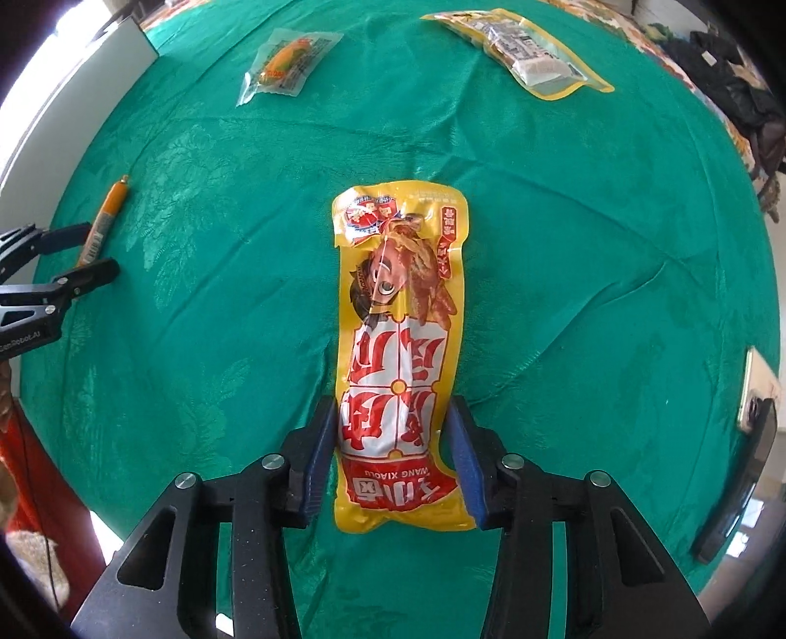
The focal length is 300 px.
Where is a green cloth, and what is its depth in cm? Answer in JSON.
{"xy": [620, 275], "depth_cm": 12.7}
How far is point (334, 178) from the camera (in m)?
0.140
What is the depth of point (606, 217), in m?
0.131
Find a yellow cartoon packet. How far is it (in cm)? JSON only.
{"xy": [399, 234], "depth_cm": 11.4}
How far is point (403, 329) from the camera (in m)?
0.106
